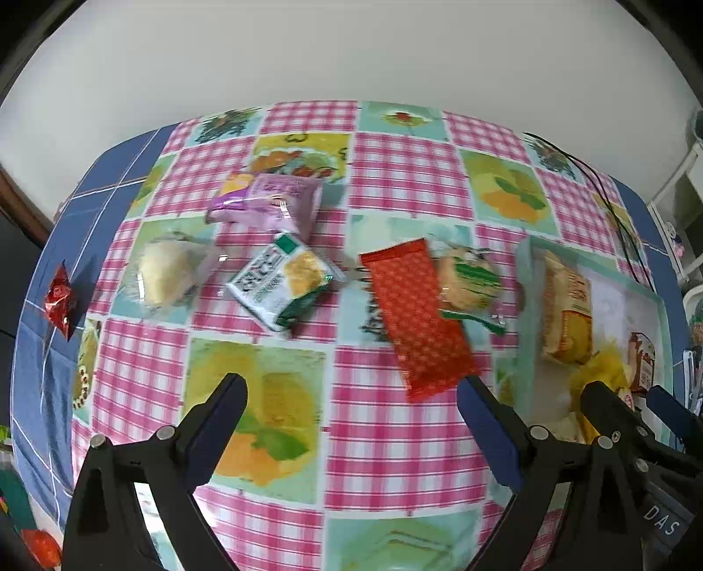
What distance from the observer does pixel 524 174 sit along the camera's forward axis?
0.263 m

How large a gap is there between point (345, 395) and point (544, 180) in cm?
35.4

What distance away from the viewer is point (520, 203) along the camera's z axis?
0.244 meters

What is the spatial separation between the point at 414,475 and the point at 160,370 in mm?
218

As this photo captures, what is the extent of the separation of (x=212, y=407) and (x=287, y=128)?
324mm

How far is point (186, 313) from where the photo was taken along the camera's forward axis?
0.659 feet

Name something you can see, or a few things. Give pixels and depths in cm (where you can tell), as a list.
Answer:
- purple packet [268, 199]: 20.0 cm
- green-striped wrapper [468, 280]: 18.5 cm
- clear-wrapped pale cake [164, 275]
- green-and-white packet [284, 285]: 18.4 cm
- red foil candy [60, 300]
- checked tablecloth [396, 438]: 16.9 cm

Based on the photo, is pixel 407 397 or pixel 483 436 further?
pixel 407 397

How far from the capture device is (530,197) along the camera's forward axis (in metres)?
0.248

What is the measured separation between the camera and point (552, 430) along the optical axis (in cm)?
14.4

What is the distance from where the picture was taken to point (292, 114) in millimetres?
293

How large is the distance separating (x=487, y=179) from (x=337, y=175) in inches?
6.64

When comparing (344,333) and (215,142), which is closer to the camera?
(344,333)

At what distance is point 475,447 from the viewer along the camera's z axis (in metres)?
0.164

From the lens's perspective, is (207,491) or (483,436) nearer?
(483,436)

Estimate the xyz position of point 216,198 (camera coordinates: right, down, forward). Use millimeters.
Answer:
(-119, -92, 207)

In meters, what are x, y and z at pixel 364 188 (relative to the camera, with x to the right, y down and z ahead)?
(0.014, -0.109, 0.245)

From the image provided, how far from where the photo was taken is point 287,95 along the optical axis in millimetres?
306
